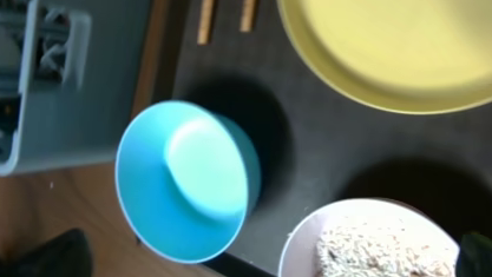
Direction in the image for moving the white bowl near x=297, y=269 to the yellow plate near x=439, y=4? Answer up or down. Format: JSON
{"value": "up"}
The white bowl near x=297, y=269 is fixed in place; which horizontal direction should the yellow plate near x=439, y=4 be shifted to reach it? Format: JSON
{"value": "left"}
